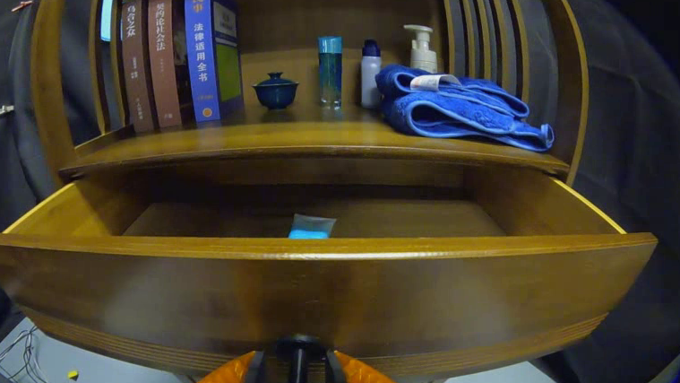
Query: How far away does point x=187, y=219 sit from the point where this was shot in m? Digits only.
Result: 0.33
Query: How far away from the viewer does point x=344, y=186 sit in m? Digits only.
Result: 0.43
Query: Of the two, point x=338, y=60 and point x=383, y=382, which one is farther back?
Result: point x=338, y=60
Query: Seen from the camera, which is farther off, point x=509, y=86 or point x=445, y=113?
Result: point x=509, y=86
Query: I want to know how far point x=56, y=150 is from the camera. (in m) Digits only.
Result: 0.19
